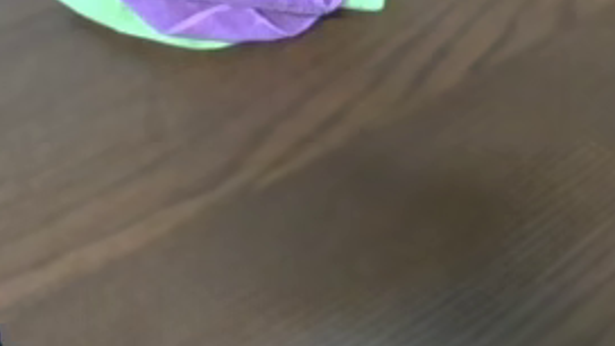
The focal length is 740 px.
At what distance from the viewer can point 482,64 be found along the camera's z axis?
17.02 inches

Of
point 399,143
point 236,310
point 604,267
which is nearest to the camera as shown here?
point 604,267

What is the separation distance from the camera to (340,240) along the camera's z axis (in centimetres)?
38.7

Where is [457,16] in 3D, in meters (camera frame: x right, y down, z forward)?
(0.096, -0.100, 0.457)

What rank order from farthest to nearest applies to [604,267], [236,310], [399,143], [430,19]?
[430,19]
[399,143]
[236,310]
[604,267]

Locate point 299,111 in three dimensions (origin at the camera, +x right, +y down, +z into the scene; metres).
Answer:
(-0.004, -0.037, 0.439)

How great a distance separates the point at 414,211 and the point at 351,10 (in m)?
0.16

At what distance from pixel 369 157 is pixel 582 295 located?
0.438 feet

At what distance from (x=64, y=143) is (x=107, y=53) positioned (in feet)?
0.24

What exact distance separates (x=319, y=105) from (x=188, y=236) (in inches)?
4.26

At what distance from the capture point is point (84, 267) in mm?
408

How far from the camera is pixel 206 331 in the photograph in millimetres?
374

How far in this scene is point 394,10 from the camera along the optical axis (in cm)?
46.9

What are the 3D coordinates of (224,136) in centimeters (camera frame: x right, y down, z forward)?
(-4.8, -2.2, 43.9)

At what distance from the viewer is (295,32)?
1.512 ft

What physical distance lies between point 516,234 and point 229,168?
16.4cm

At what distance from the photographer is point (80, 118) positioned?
18.48 inches

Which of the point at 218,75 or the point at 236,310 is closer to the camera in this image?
the point at 236,310

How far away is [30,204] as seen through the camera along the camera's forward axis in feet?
1.44

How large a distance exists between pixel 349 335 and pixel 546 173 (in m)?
0.13

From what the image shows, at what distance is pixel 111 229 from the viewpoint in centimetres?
41.9

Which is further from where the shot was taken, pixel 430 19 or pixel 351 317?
pixel 430 19
